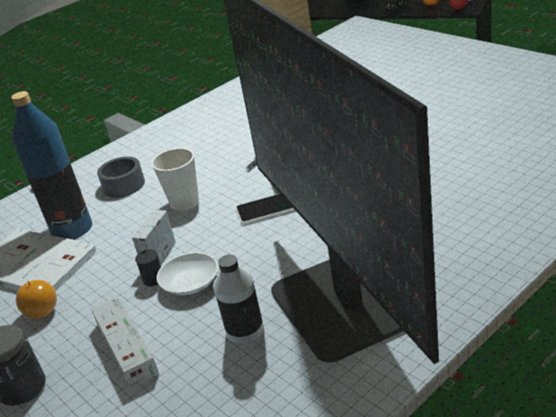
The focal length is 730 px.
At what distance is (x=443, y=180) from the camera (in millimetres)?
1467

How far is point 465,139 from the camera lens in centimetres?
158.5

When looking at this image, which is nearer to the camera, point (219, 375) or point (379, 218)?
point (379, 218)

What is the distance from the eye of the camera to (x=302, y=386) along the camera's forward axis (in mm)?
1081

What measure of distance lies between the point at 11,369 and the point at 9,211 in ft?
2.040

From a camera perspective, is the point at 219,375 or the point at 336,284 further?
the point at 336,284

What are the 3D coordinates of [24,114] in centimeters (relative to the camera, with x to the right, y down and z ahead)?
(-47.3, -17.5, 136.7)

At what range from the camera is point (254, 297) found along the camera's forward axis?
45.15 inches

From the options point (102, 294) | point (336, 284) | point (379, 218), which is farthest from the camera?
point (102, 294)

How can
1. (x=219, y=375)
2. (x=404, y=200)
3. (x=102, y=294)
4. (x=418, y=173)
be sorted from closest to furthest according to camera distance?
(x=418, y=173), (x=404, y=200), (x=219, y=375), (x=102, y=294)

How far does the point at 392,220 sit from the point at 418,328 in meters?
0.149

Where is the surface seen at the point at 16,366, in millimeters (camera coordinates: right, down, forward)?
(-394, 239, 1102)

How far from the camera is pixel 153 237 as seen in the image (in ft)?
4.451

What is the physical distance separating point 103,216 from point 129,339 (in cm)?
45.4

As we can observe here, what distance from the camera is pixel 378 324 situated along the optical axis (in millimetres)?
1149

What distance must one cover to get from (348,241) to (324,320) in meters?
0.190

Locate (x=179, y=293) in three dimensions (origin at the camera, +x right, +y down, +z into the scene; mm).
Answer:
(-172, 147, 1269)

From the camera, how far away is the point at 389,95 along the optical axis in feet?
2.503

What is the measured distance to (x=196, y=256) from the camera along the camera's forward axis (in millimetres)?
1353

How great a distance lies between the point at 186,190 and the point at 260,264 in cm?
26.3

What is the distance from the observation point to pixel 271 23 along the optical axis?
1016 millimetres

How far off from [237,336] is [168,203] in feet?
1.571

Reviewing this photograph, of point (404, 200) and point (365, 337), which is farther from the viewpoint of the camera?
point (365, 337)
